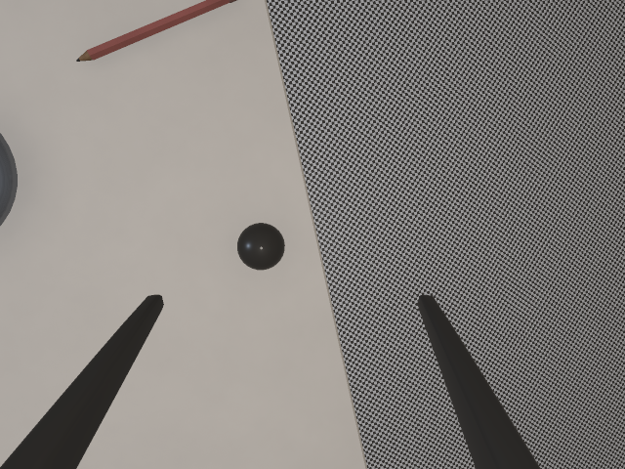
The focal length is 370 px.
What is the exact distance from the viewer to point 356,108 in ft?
3.796

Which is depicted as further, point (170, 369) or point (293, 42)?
point (293, 42)

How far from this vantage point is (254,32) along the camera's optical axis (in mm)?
320

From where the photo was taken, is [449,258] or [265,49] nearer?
[265,49]

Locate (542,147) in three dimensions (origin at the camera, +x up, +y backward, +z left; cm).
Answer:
(30.0, -125.7, -79.0)

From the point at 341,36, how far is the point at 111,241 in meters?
1.071

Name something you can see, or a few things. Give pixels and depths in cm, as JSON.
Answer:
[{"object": "pencil", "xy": [151, 29], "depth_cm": 30.0}, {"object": "ball", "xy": [261, 246], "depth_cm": 28.8}]

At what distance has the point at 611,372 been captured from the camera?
1.333 m

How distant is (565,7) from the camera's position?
1250mm

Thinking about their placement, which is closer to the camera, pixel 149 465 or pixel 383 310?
pixel 149 465

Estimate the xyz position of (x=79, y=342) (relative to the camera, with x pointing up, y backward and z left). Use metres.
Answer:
(-0.091, -0.309, 0.196)

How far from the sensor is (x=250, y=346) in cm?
33.0

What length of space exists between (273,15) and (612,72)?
3.902 ft

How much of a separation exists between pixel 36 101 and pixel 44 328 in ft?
0.613

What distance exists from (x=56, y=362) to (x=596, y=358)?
5.365 ft

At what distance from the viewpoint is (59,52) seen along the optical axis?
0.978 feet

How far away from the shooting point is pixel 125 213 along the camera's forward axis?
31.0cm

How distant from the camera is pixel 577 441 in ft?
4.338
